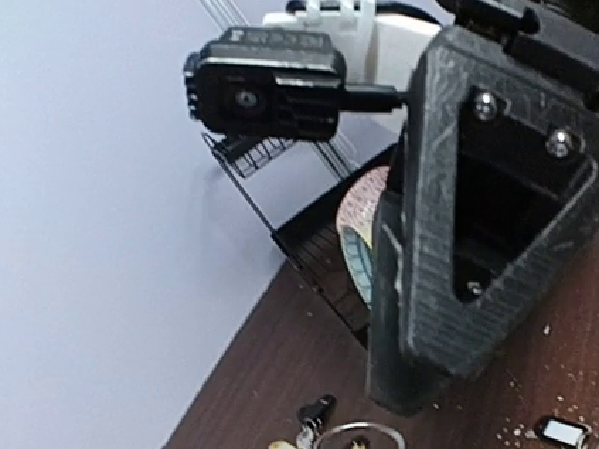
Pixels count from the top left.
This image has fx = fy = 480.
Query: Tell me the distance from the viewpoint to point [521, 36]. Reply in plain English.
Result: From the lens, point [521, 36] is about 4.2 inches away.
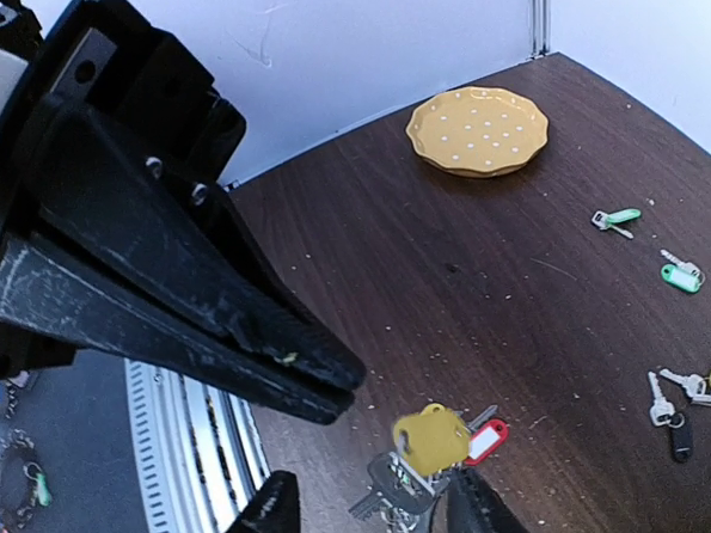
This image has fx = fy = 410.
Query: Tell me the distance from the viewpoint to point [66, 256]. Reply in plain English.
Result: From the lens, point [66, 256] is about 2.6 inches away.
